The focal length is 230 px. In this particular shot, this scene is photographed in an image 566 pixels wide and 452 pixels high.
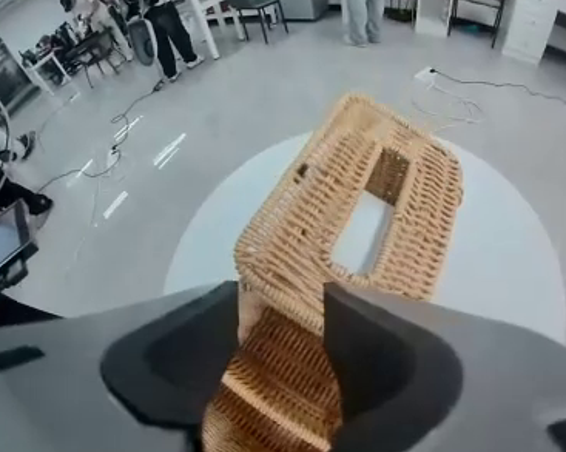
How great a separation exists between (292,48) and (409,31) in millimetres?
1284

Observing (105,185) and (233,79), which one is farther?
(233,79)

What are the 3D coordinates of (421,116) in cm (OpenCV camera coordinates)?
(87.3, -64.0, 121.1)

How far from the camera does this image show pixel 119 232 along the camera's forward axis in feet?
4.055

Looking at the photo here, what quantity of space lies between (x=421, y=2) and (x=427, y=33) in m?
0.340

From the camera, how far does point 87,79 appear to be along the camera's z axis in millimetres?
2860

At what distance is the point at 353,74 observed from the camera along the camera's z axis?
1506 millimetres

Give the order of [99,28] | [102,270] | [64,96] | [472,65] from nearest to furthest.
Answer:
[102,270], [472,65], [99,28], [64,96]

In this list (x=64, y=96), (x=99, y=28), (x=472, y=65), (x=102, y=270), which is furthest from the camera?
(x=64, y=96)

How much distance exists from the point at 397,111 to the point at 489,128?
60.7 cm

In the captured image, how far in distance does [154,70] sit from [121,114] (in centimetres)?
94.0

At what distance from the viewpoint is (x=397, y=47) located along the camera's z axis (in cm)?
160.7

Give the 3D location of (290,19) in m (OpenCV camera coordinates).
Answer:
(0.118, -2.615, 2.242)

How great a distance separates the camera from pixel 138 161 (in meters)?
1.488

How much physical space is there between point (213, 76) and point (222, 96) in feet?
1.480

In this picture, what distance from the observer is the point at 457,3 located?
1.396 meters

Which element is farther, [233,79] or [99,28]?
[99,28]

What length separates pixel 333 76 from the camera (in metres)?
1.538

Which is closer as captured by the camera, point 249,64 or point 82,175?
point 82,175

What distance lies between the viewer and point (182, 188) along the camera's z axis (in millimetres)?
1295

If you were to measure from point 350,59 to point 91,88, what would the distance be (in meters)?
3.808

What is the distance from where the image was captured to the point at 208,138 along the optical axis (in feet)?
4.802

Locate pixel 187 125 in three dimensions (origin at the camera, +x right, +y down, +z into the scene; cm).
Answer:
(-73.5, -74.1, 157.2)
